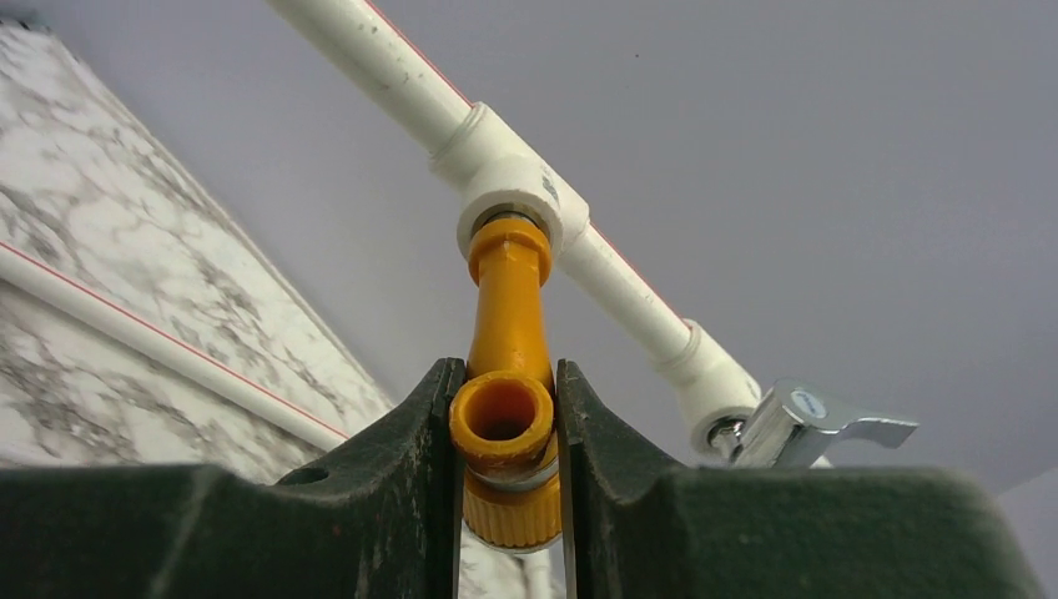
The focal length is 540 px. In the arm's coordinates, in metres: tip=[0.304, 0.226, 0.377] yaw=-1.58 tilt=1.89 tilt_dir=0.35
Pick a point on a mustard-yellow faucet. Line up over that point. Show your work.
Mustard-yellow faucet: pixel (508, 300)
Spot straight below the gripper: (513, 371)
Error right in the image: about -0.014 m
Error up in the image: about 0.005 m
Image right, in the arm's axes = (cos(yaw), sin(yaw)) = (cos(-1.58), sin(-1.58)) = (-0.009, -1.000)
Image up, in the arm's axes = (-sin(yaw), cos(yaw)) = (1.000, -0.009)
Move = error right * image right + error up * image up = -0.014 * (-0.009, -1.000) + 0.005 * (1.000, -0.009) = (0.005, 0.014) m
Goal = tip + move = (0.304, 0.226) + (0.005, 0.014) = (0.309, 0.240) m
Distance to move = sqrt(0.005^2 + 0.014^2) = 0.015 m
Lined up before the move (within 0.02 m)? 0.015 < 0.02, so yes
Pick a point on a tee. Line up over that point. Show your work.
Tee: pixel (518, 200)
Spot straight below the gripper: (513, 371)
Error right in the image: about -0.025 m
Error up in the image: about 0.048 m
Image right, in the arm's axes = (cos(yaw), sin(yaw)) = (cos(-1.58), sin(-1.58)) = (-0.009, -1.000)
Image up, in the arm's axes = (-sin(yaw), cos(yaw)) = (1.000, -0.009)
Move = error right * image right + error up * image up = -0.025 * (-0.009, -1.000) + 0.048 * (1.000, -0.009) = (0.048, 0.025) m
Goal = tip + move = (0.304, 0.226) + (0.048, 0.025) = (0.352, 0.251) m
Distance to move = sqrt(0.048^2 + 0.025^2) = 0.054 m
Lined up before the move (within 0.02 m)? 0.054 >= 0.02, so no
